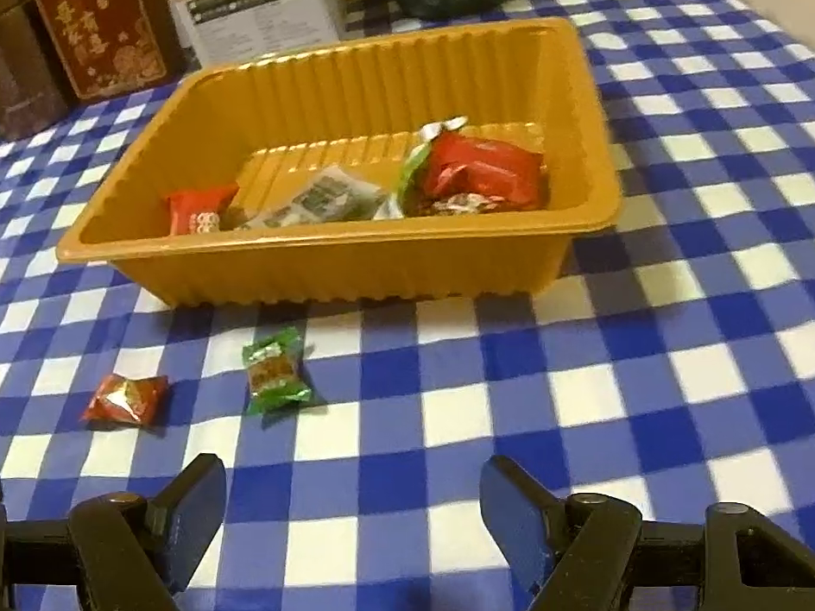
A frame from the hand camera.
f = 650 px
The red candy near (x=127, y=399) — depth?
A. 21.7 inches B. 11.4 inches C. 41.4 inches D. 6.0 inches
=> B. 11.4 inches
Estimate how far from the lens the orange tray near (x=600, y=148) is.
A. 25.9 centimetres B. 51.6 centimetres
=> A. 25.9 centimetres
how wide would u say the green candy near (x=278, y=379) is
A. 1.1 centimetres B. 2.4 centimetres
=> B. 2.4 centimetres
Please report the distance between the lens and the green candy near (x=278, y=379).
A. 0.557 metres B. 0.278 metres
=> B. 0.278 metres
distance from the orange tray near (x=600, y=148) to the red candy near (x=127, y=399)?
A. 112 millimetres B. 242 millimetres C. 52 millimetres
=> B. 242 millimetres
